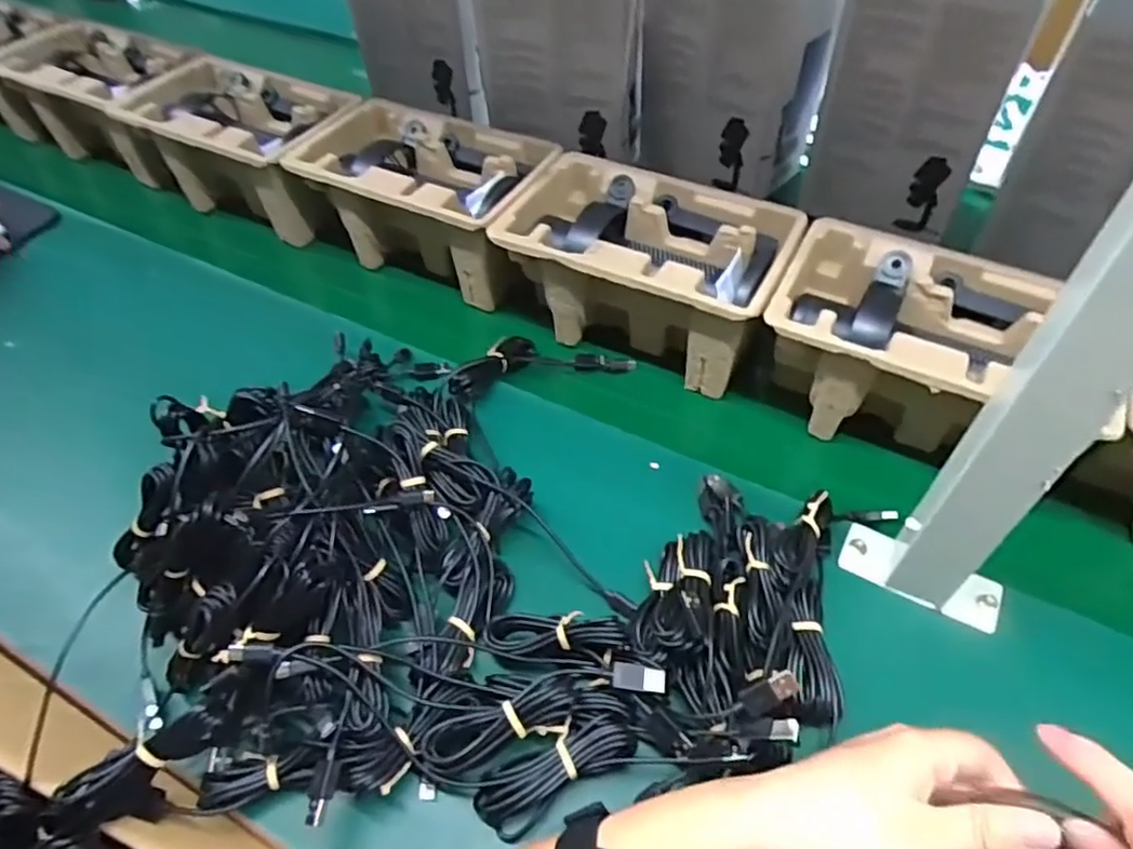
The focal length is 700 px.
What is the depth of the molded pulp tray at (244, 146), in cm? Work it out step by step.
Edges: (112, 113), (360, 101)
True size: about 26.1 cm
Size in the image = sqrt((360 - 112)^2 + (113 - 101)^2) = 248 px
Distance = focal length * true size / size in the image = 700 * 26.1 / 248 = 73.7 cm
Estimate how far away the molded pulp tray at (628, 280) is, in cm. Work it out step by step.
Edges: (498, 216), (763, 313)
True size: about 24.2 cm
Size in the image = sqrt((763 - 498)^2 + (313 - 216)^2) = 282 px
Distance = focal length * true size / size in the image = 700 * 24.2 / 282 = 60.1 cm
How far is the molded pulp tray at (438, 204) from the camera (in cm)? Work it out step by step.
Edges: (283, 167), (494, 245)
True size: about 21.5 cm
Size in the image = sqrt((494 - 283)^2 + (245 - 167)^2) = 225 px
Distance = focal length * true size / size in the image = 700 * 21.5 / 225 = 66.9 cm
